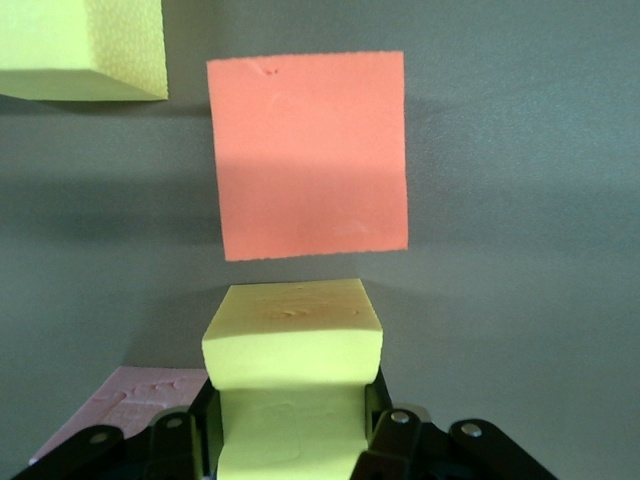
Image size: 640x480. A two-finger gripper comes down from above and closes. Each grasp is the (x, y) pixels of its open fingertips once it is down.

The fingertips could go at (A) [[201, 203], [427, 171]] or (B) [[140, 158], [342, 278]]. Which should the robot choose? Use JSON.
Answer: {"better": "A", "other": "slips"}

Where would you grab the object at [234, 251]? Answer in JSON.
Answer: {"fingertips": [[207, 166], [418, 154]]}

